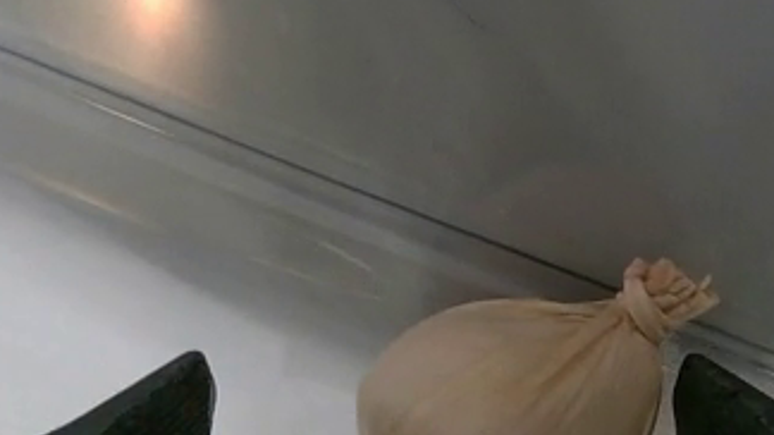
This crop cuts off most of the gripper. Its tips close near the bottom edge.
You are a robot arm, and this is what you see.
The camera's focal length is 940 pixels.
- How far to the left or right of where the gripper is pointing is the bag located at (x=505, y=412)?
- Right: 0.4 inches
